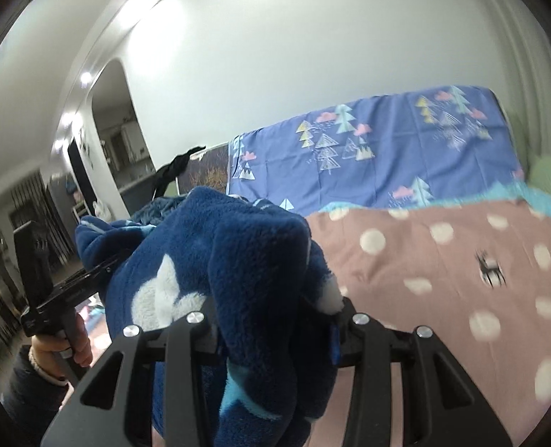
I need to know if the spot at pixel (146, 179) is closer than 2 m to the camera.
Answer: no
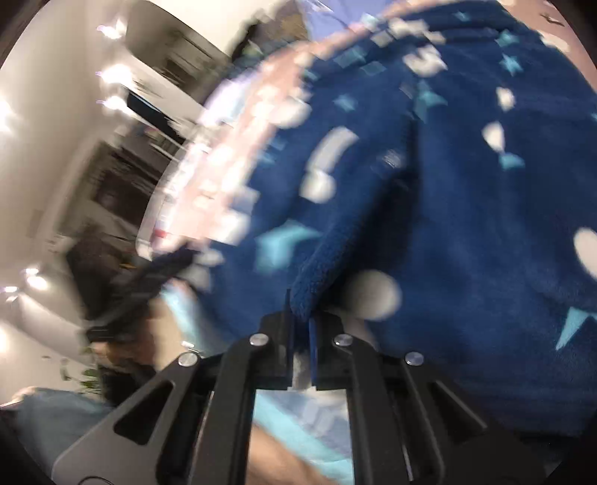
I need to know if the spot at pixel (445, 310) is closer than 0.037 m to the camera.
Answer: no
